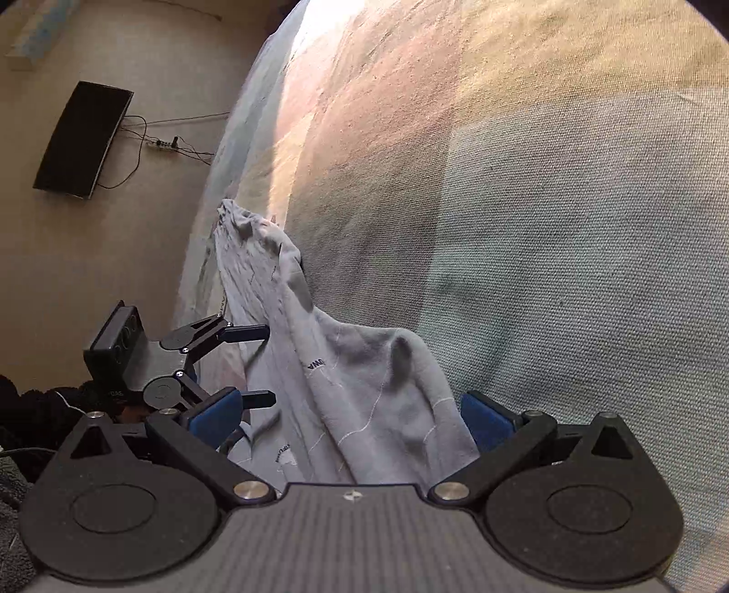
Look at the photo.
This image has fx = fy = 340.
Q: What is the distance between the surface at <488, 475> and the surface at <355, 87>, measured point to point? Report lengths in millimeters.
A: Around 424 mm.
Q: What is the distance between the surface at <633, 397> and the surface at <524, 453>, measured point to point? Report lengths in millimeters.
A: Around 89 mm.
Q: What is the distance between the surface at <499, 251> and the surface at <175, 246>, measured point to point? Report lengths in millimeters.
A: Around 2194 mm.
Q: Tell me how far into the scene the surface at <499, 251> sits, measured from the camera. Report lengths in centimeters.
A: 17.9 cm.
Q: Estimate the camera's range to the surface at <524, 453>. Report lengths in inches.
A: Looks like 2.7 in.
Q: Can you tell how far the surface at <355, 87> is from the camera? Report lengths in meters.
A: It's roughly 0.348 m from the lens.
